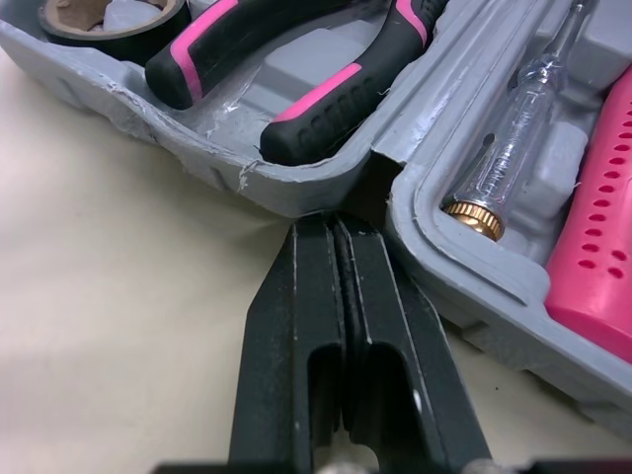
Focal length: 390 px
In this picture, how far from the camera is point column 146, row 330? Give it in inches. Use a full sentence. Point column 146, row 330 is at a depth of 3.8 in.
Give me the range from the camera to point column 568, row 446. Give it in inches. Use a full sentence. The z-distance from the camera to point column 568, row 446 is 3.3 in.
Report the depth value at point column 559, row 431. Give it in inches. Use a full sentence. The camera sees point column 559, row 431 at a depth of 3.4 in.
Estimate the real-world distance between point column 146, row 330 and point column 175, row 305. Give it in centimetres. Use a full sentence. Measured in 3D, the distance from point column 146, row 330 to point column 175, row 305 is 0.9 cm.
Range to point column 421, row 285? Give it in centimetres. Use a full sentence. The distance between the lens and point column 421, row 285 is 7.6 cm.
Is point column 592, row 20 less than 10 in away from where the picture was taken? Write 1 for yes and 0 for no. 1
